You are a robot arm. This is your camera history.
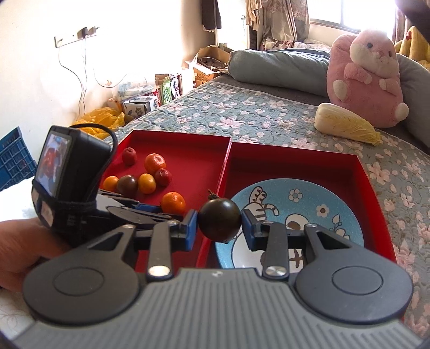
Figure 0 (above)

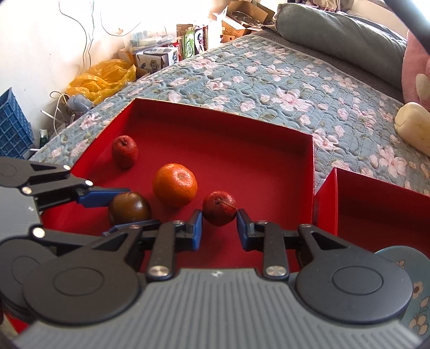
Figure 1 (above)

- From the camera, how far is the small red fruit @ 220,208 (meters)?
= 0.135
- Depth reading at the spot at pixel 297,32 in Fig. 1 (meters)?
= 0.491
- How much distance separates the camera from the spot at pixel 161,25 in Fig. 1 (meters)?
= 0.937
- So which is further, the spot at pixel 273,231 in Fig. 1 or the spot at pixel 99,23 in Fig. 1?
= spot at pixel 99,23 in Fig. 1
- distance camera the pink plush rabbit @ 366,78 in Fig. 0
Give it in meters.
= 0.453
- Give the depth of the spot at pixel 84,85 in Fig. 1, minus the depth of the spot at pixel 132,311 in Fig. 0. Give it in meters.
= 0.781
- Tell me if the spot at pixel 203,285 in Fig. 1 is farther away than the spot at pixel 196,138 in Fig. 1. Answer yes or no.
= No
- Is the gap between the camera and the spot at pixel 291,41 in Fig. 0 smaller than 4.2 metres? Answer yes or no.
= Yes
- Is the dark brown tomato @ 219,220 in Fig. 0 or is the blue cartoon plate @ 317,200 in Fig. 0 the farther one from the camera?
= blue cartoon plate
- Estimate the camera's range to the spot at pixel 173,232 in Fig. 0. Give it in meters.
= 0.097
